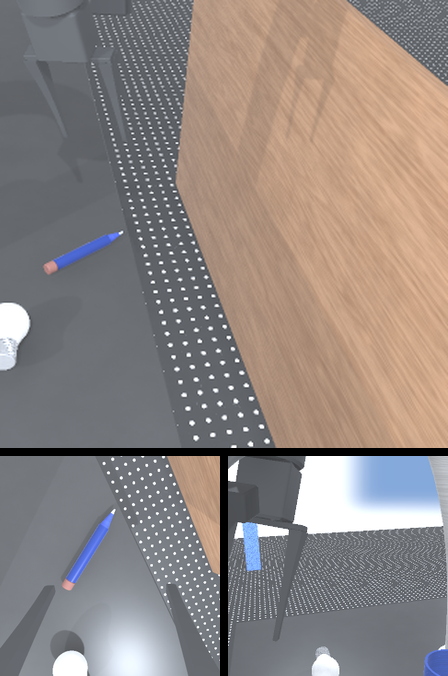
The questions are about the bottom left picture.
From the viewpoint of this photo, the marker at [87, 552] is 0.301 m away.
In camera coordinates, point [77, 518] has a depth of 0.305 m.
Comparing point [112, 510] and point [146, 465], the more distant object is point [146, 465].
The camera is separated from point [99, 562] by 0.320 m.
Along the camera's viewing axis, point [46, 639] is 0.336 m out.
